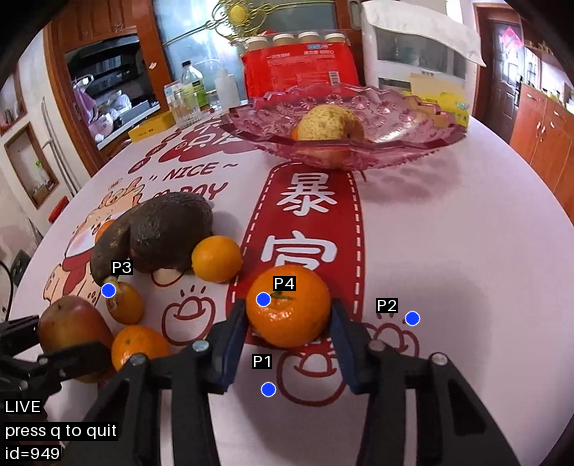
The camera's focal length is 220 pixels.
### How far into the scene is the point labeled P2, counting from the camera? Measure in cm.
11.6

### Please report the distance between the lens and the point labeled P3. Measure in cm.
11.1

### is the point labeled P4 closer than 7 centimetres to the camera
no

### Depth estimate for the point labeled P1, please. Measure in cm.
10.3

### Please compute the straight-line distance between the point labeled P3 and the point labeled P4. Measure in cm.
11.3

